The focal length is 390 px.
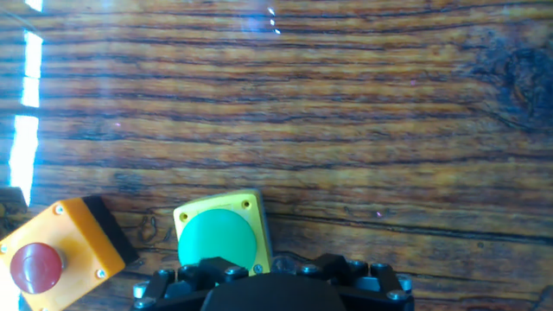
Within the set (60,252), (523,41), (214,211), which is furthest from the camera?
(523,41)

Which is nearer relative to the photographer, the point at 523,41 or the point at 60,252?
the point at 60,252

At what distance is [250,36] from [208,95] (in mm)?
72

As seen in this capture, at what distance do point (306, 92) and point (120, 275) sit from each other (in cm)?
25.9

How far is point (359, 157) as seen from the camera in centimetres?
38.3

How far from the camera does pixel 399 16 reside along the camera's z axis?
38.5cm

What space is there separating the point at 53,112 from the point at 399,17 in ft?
1.174

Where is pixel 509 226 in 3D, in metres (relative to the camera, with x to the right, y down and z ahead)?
(0.221, 0.072, 0.377)

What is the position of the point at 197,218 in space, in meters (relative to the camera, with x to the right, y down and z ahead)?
(-0.064, 0.052, 0.304)

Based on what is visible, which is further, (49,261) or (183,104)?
(183,104)

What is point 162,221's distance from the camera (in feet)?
1.277

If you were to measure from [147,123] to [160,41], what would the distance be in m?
0.082

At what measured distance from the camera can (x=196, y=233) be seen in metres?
0.304

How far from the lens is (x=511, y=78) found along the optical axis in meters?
0.380

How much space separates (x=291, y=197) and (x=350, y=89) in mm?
121

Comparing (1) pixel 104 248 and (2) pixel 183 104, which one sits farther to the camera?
(2) pixel 183 104

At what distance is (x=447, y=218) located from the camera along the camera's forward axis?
0.379 metres

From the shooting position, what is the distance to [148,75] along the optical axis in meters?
0.392

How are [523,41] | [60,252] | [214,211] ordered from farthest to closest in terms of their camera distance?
[523,41], [60,252], [214,211]

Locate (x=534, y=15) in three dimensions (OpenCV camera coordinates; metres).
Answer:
(0.249, -0.132, 0.380)

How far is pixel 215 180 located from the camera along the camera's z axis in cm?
38.8

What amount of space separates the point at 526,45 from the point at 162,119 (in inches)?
14.32

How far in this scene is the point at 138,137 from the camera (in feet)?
1.285
